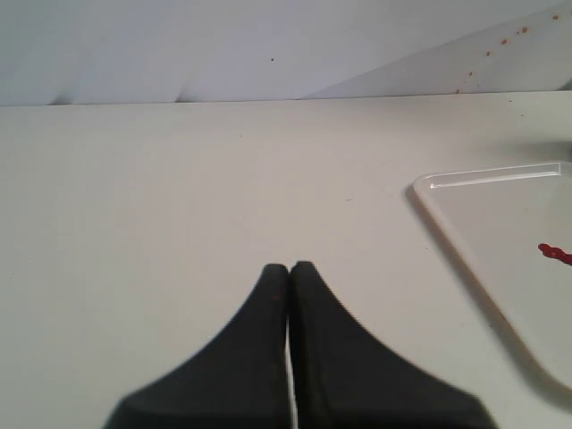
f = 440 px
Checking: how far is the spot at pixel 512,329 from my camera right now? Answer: Depth: 12.5 inches.
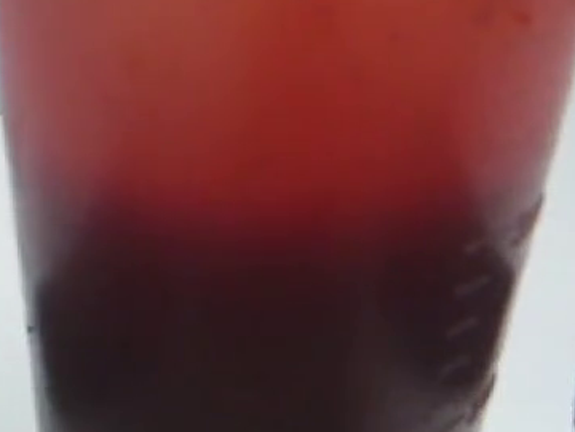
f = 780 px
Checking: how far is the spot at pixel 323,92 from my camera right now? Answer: Depth: 2.6 inches.
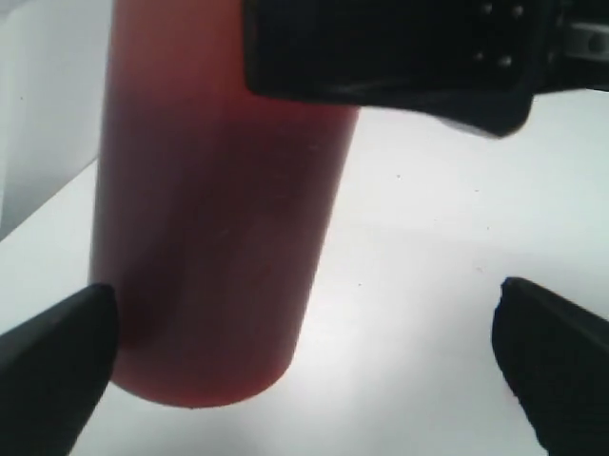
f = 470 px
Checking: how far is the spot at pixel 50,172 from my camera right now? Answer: Depth: 13.1 inches.
